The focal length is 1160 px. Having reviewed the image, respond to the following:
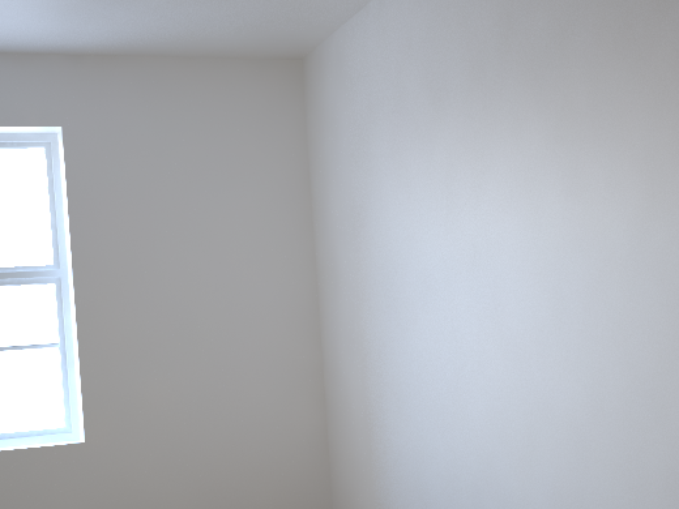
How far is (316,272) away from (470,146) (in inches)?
88.9

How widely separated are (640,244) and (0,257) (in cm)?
407

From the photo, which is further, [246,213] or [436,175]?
[246,213]

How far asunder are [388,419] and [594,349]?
6.84ft

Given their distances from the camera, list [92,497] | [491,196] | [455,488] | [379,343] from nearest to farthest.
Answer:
[491,196]
[455,488]
[379,343]
[92,497]

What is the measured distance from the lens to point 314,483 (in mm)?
6691

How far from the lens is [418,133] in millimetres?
5230

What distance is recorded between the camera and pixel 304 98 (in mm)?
6856

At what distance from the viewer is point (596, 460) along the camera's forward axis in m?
3.84

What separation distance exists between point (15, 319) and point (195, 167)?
4.26ft

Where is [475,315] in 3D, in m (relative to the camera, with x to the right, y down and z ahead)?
(0.56, 0.25, 4.72)

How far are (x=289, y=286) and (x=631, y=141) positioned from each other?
3.42 m

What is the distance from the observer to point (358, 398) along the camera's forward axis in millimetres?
6185

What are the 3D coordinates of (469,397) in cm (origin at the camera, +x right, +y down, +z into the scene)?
(55, 60, 481)

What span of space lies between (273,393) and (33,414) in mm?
1329

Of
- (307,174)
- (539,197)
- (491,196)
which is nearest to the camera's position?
(539,197)

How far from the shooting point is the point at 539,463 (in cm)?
423

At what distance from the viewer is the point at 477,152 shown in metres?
4.65

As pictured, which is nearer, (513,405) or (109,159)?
(513,405)

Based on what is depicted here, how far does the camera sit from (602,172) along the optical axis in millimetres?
3748

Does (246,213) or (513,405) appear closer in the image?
(513,405)

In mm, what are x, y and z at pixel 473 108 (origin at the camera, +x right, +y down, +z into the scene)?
(538, -581, 4671)

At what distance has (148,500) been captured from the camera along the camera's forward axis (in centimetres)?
639
